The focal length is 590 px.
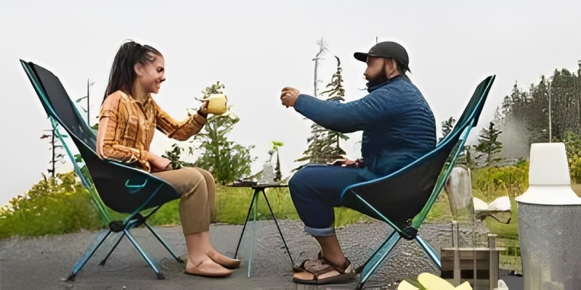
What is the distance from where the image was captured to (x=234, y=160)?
9.76 feet

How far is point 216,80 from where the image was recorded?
3.03 m

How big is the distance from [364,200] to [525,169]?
3.43 feet

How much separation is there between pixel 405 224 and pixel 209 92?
117 cm

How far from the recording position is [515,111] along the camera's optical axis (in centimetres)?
320

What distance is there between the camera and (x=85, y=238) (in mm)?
2924

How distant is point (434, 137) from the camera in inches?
110

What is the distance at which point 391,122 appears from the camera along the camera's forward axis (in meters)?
2.75

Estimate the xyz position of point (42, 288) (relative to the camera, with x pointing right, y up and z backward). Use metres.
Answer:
(-1.21, -0.70, -2.89)

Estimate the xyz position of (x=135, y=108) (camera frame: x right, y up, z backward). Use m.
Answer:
(-0.74, 0.18, -2.84)

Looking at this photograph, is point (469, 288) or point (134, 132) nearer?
point (469, 288)

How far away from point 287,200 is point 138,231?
0.74m

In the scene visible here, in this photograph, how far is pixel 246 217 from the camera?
294 cm

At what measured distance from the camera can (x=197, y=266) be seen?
2873 millimetres

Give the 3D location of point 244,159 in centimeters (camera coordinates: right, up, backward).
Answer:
(-23, -7, -298)

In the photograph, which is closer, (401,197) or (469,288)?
(469,288)

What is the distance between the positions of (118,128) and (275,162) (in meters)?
0.78

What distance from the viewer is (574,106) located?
3348 millimetres

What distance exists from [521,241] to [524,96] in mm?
897

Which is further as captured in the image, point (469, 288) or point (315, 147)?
point (315, 147)

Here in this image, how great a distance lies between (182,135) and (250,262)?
28.0 inches
